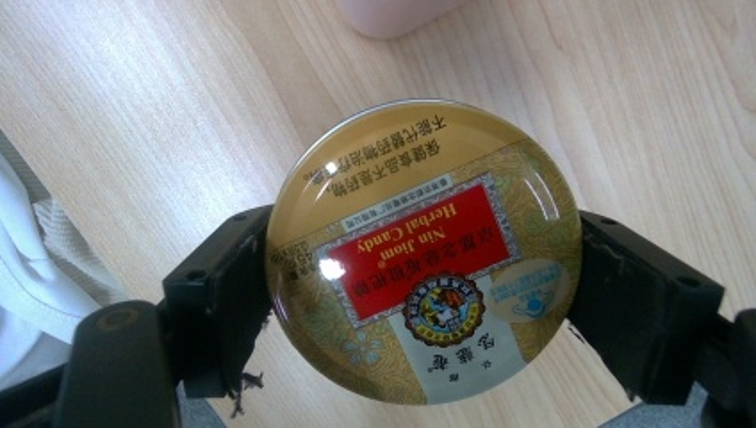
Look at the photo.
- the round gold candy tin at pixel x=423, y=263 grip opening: 2.7 inches
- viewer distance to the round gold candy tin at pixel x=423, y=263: 3.2 inches
